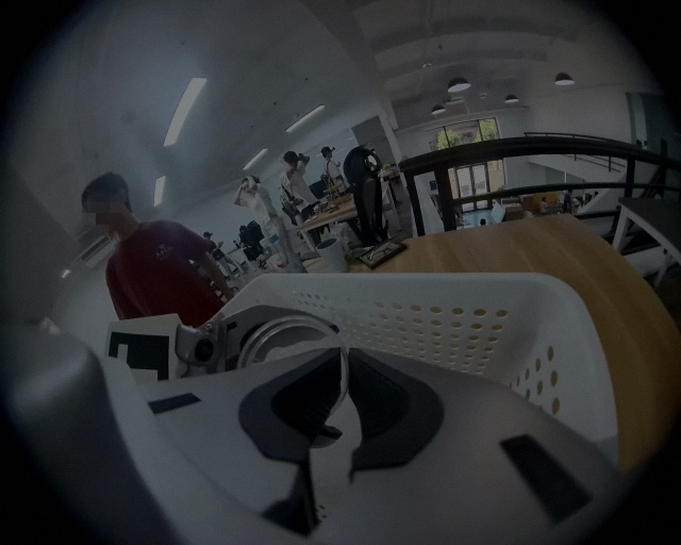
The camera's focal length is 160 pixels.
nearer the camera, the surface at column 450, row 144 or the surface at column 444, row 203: The surface at column 444, row 203.
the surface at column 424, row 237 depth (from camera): 21.2 inches.
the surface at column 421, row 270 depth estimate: 16.4 inches.
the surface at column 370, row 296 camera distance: 5.8 inches.
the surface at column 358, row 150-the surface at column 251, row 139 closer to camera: The surface at column 358, row 150.
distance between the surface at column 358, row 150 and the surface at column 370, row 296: 31.3 inches.
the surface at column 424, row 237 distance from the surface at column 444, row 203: 10.7 inches.
